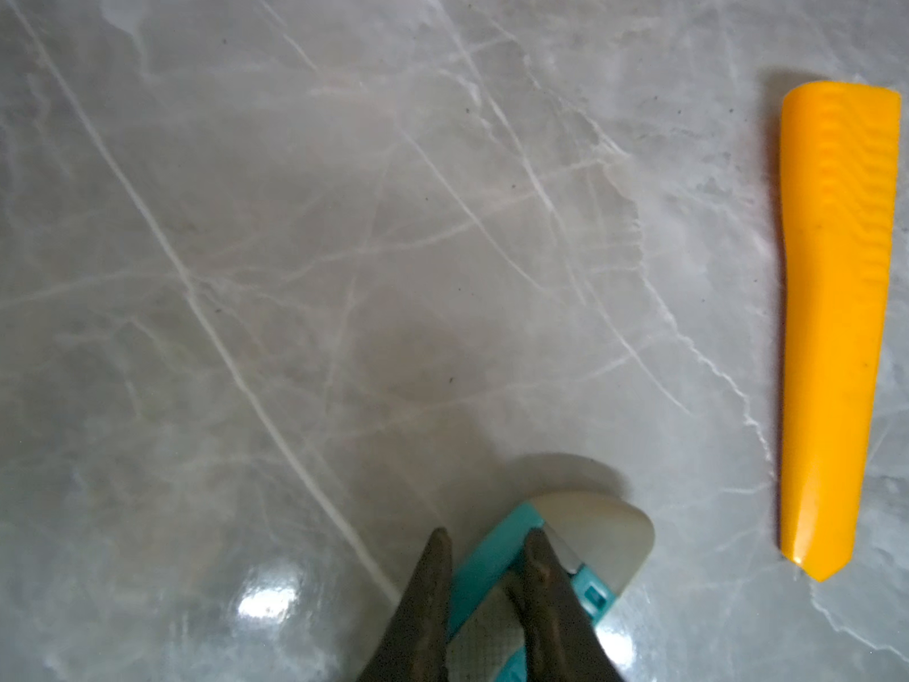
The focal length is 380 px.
The horizontal offset in the image from the tool tip to the yellow plastic bar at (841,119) is 4.1 in to the right.
The vertical component of the yellow plastic bar's offset from the gripper axis, in the wrist image, is 3.6 in up.
